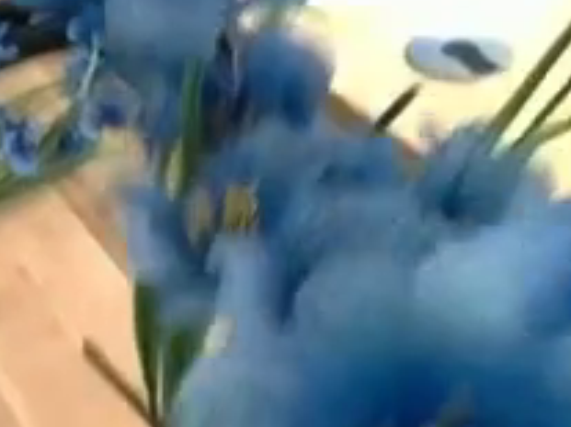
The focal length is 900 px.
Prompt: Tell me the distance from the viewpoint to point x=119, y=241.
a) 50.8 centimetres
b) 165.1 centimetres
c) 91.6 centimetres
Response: a) 50.8 centimetres

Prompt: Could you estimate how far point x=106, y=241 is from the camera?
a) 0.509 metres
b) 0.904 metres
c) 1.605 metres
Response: a) 0.509 metres

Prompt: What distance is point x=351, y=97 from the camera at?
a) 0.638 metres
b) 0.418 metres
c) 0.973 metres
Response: a) 0.638 metres

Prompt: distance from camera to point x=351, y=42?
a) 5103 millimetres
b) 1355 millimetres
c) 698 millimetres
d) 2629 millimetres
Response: c) 698 millimetres

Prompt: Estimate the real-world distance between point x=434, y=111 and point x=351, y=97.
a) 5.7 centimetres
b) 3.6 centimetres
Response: a) 5.7 centimetres

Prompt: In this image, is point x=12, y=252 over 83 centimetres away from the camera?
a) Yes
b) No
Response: b) No

